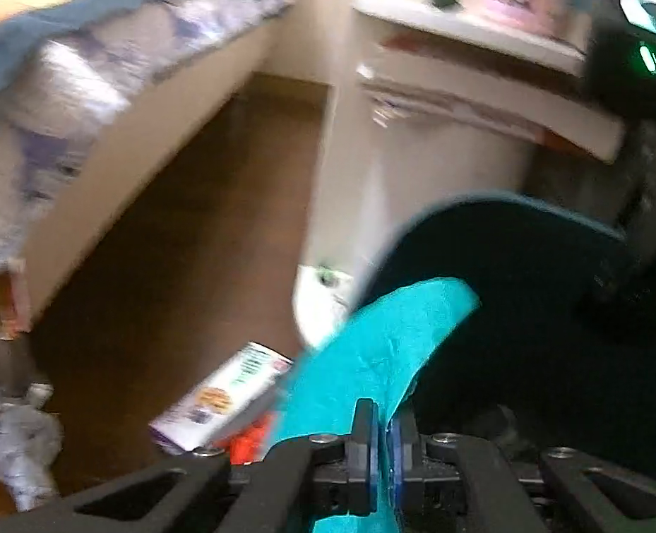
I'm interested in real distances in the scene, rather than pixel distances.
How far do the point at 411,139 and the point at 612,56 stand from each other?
0.404 meters

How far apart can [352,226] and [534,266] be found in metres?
0.434

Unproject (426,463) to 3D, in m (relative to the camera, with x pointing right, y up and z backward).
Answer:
(0.019, -0.040, -0.100)

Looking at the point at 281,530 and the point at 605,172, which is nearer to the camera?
the point at 281,530

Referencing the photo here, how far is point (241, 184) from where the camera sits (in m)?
1.050

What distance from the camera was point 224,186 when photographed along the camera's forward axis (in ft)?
3.406

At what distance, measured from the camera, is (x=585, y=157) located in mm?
529

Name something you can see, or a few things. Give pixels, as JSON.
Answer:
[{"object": "teal wrapper", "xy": [389, 359]}]

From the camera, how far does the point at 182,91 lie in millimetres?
699

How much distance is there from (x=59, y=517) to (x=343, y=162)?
2.121ft

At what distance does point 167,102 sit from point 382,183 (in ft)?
0.996

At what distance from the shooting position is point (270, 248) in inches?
33.59

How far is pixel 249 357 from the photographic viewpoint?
0.554 metres

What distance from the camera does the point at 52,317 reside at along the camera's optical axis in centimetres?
62.7

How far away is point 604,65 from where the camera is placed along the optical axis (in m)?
0.146

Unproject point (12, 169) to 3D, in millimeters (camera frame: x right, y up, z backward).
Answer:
(-232, 71, -328)

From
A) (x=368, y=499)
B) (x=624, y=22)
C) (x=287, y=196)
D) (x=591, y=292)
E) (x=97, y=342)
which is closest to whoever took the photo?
(x=368, y=499)

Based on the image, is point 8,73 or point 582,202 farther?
point 582,202
